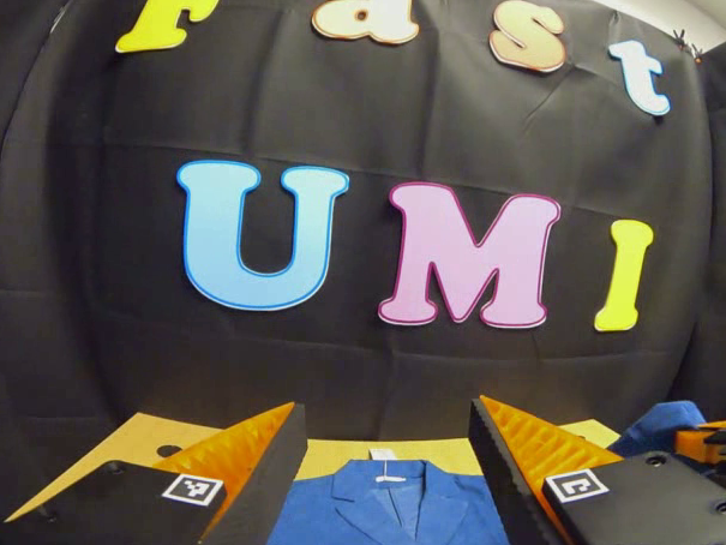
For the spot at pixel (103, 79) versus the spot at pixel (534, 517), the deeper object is the spot at pixel (103, 79).
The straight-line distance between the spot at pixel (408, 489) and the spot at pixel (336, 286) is 47.4 cm.
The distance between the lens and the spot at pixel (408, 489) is 62.0 cm.
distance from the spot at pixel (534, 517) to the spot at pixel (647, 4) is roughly 156.9 cm
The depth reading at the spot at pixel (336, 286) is 74.5 cm.
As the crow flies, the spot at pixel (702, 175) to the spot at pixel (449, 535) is 121.3 cm.
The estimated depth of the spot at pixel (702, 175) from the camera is 76.8 cm.
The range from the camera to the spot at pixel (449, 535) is 47.5 cm.
